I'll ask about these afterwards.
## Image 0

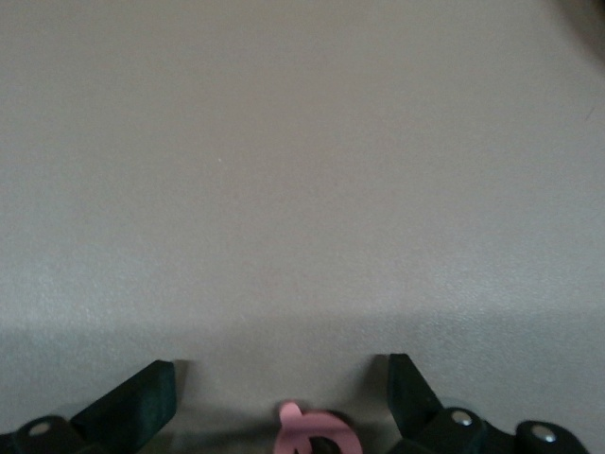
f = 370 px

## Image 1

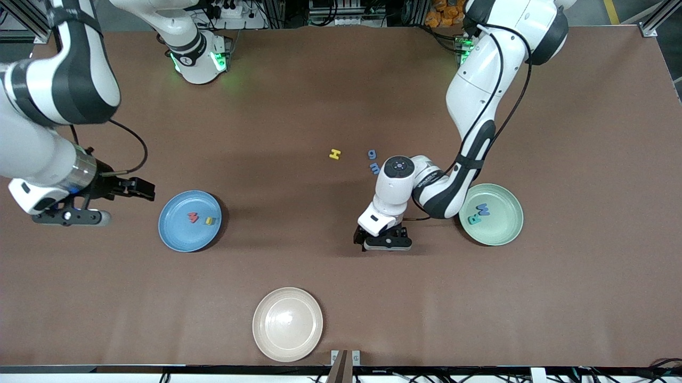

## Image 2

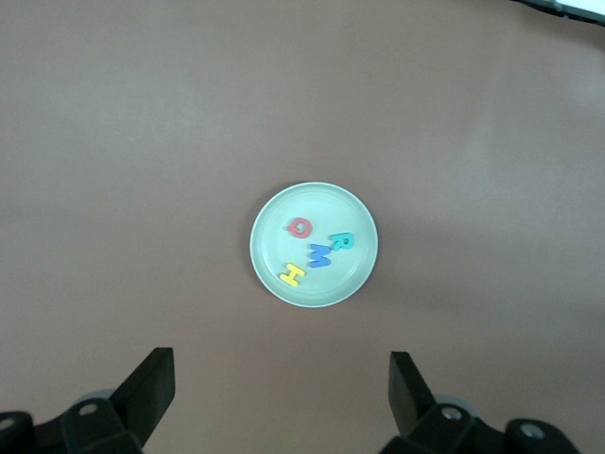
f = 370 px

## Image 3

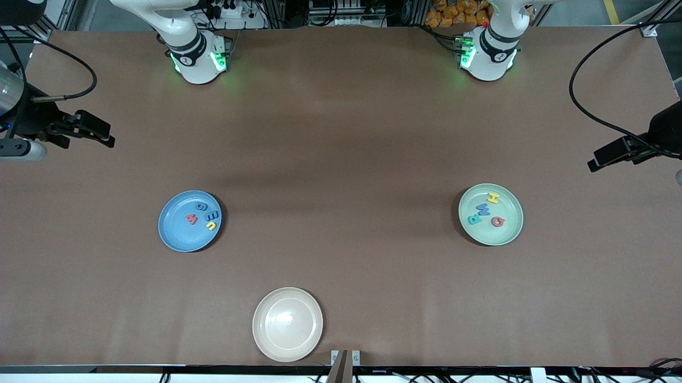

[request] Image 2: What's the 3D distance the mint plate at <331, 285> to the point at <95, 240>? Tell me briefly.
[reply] The distance is about 38.2 centimetres.
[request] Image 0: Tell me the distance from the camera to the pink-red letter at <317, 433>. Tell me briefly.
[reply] About 13.1 centimetres from the camera.
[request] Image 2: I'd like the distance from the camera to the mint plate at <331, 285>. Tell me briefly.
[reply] Its depth is about 60.4 centimetres.
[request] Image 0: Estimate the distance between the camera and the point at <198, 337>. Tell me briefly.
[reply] 14.3 centimetres, roughly.
